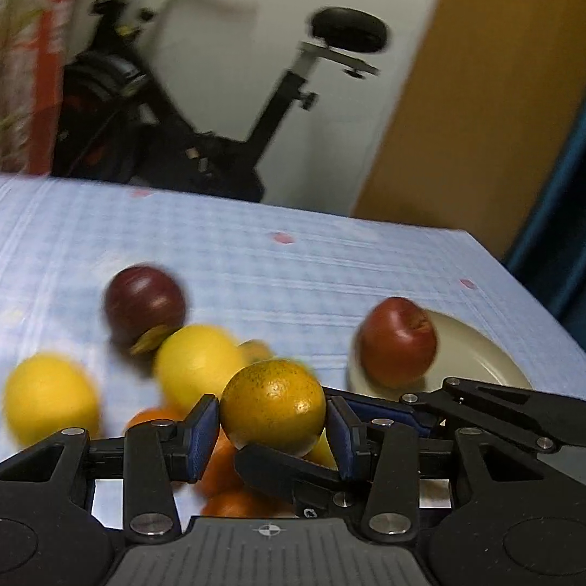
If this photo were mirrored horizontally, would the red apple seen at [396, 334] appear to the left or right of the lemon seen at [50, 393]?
left
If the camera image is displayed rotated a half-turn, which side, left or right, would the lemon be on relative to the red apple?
right
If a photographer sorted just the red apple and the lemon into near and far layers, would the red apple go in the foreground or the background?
the background
